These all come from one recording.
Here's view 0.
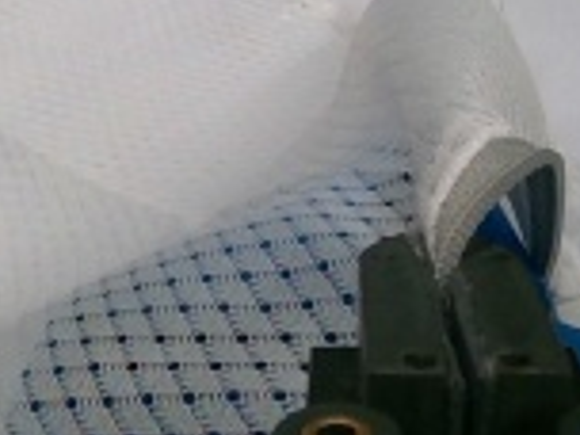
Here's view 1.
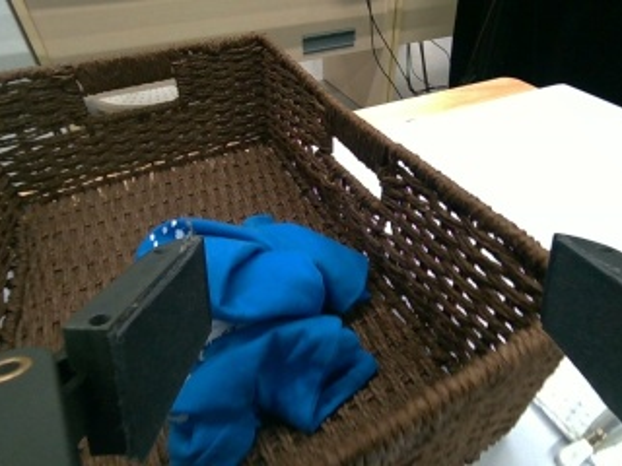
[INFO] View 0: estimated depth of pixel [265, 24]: 0.338 m
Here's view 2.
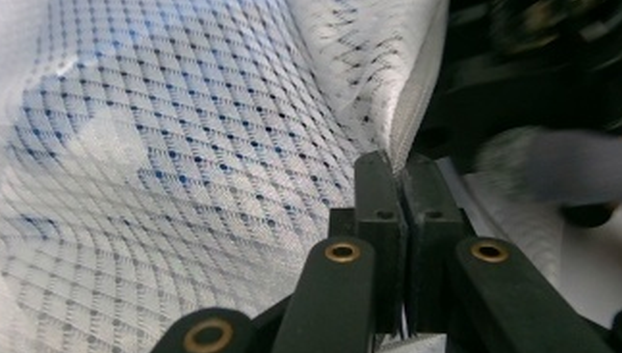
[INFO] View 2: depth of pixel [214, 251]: 0.160 m
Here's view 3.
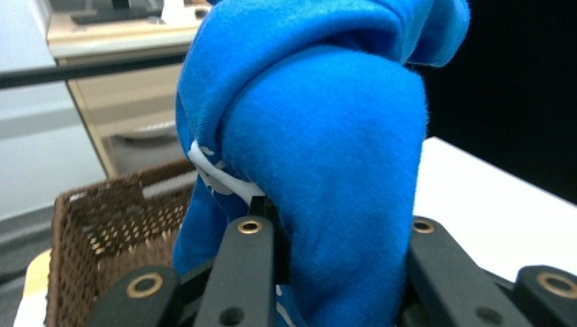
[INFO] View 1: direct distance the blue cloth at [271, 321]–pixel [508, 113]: 0.469 m
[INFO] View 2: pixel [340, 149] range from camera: 0.162 m
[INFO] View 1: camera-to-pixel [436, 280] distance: 0.254 m
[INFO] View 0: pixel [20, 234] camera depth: 0.253 m
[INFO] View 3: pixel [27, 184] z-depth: 1.210 m
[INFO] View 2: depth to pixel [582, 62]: 0.098 m
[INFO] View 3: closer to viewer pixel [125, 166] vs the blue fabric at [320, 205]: the blue fabric at [320, 205]
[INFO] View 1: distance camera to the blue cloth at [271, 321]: 0.216 m
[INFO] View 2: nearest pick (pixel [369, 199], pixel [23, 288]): pixel [369, 199]
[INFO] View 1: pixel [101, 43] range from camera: 1.277 m
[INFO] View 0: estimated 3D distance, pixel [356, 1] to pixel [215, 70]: 0.077 m
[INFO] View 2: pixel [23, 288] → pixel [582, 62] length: 0.176 m
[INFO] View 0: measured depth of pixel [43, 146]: 0.281 m
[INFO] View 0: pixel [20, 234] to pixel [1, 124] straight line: 0.053 m
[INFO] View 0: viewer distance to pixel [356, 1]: 0.354 m
